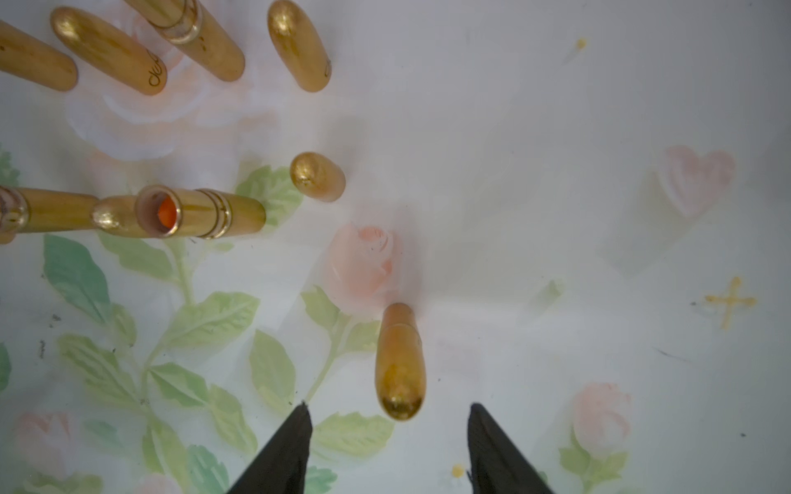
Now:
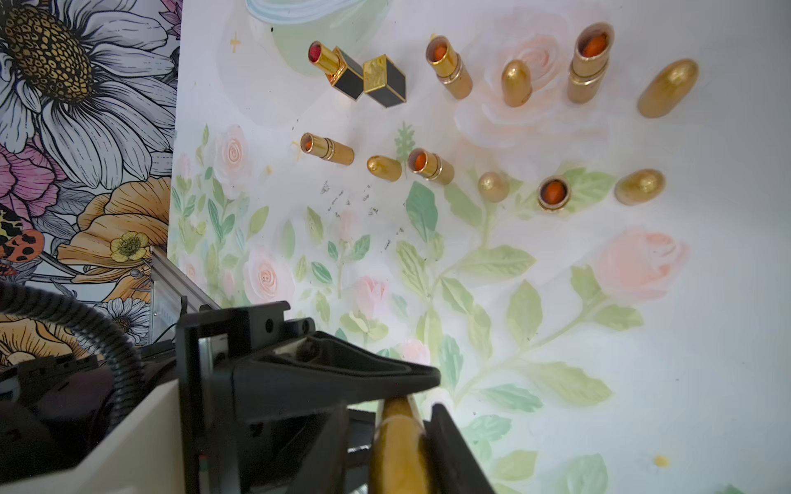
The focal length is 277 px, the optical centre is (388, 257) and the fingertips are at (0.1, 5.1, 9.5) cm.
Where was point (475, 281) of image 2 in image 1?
[197, 355]
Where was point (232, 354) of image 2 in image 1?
out of view
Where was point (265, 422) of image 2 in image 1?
out of view
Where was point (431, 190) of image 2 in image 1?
[79, 242]
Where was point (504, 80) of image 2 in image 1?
[68, 45]
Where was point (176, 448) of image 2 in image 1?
out of view
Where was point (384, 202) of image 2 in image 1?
[7, 283]
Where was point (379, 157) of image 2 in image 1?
out of view
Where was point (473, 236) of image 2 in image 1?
[169, 293]
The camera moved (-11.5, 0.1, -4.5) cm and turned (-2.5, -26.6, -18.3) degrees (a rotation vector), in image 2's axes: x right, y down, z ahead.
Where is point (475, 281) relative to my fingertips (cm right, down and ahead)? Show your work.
Same point in image 1: (197, 355)
Lens distortion: small
Corrected for the turn = (197, 355) rotated by (2.5, 26.6, 18.3) degrees = (334, 291)
Parallax in x = 334 - 475 = -141 px
Pixels from centre = 334 - 388 = -54 px
Depth = (focal length · move right - pixels from centre · move ahead) / parallax = (277 · (-11.5) - (-54) · (-4.5)) / (-141) = (-3185.5 - 243) / (-141) = -3428.5 / (-141) = 24.3 cm
Right of the camera ≈ 7.6 cm
Down from the camera ≈ 1.9 cm
From the fingertips = (right, down, depth) - fingertips = (7.6, 1.9, 24.3) - (0.1, 5.1, 9.5) = (7.5, -3.2, 14.8) cm
Between the fingers? no
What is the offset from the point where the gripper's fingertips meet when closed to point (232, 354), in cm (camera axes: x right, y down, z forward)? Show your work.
Same point in image 1: out of view, so can't triangulate
Depth ≈ 12.5 cm
Right of the camera ≈ -7.0 cm
Down from the camera ≈ 4.0 cm
From the fingertips = (right, down, depth) - fingertips = (-7.0, 4.0, 12.5) - (0.1, 5.1, 9.5) = (-7.1, -1.1, 3.0) cm
Between the fingers? no
